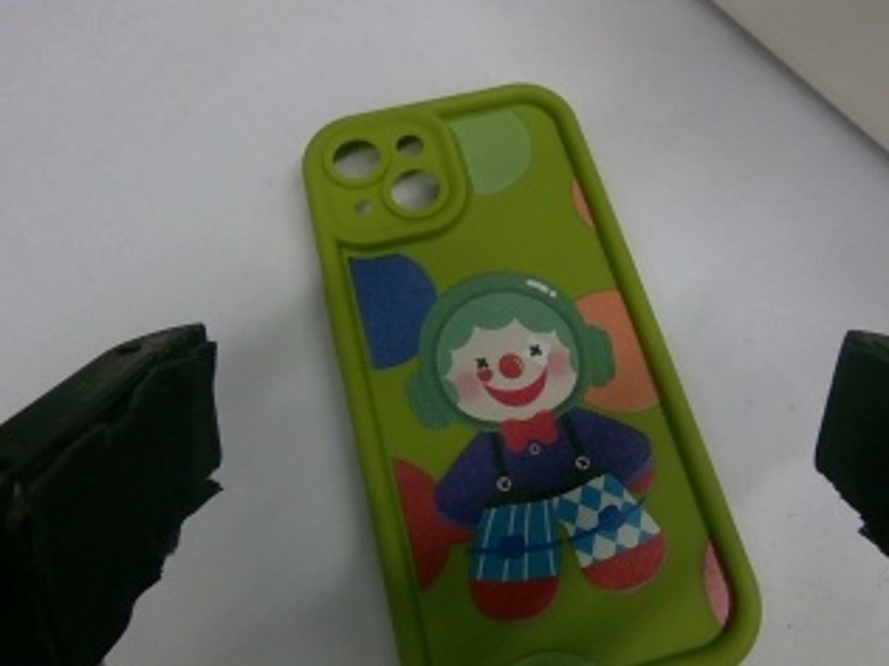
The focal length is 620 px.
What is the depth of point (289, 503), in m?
0.144
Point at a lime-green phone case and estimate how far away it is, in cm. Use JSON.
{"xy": [565, 560], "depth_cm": 13.0}
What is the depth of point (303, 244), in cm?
16.7
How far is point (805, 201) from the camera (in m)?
0.171
